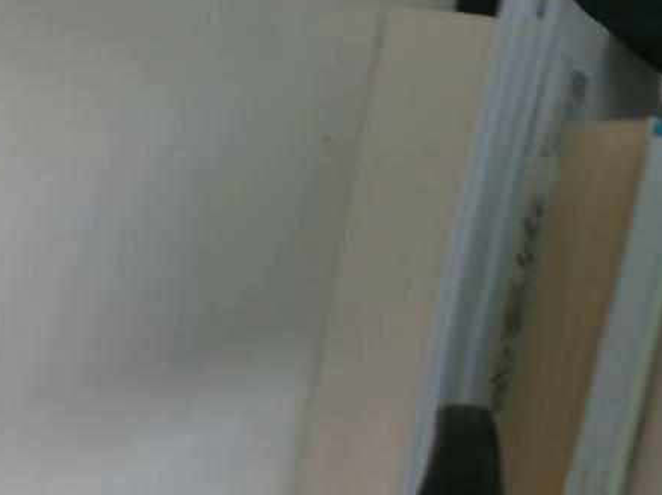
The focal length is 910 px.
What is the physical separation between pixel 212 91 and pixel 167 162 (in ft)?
0.058

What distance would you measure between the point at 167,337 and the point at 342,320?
64mm

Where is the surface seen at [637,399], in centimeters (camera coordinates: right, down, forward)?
(6.6, 3.3, 19.6)

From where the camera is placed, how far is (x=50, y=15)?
0.144 meters

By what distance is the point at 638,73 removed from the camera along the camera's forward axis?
26.9cm

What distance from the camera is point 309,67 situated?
0.680ft

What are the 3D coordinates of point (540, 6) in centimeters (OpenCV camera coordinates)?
(4.8, -5.5, 20.6)

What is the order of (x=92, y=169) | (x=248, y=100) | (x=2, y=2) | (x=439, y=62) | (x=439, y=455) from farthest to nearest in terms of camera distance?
(x=439, y=62) > (x=248, y=100) > (x=92, y=169) > (x=2, y=2) > (x=439, y=455)

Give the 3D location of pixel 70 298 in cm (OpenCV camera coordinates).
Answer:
(-4.4, 0.9, 16.0)

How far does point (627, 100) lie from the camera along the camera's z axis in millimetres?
267

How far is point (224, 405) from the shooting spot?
0.206 meters

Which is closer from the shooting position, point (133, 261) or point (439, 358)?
point (133, 261)

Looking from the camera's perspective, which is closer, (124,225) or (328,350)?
(124,225)

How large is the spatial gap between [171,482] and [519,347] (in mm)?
98

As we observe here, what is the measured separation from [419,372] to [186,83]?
8.7 cm

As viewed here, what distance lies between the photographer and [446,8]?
10.38 inches

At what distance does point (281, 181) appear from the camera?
20.7 centimetres

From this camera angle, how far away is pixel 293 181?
21.2cm

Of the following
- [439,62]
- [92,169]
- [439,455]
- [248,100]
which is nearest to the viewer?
[439,455]

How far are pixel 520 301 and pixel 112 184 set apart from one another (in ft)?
0.383

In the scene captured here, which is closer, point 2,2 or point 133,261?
point 2,2

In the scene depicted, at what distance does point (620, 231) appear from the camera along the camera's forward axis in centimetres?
21.9

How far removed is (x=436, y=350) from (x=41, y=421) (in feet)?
0.292
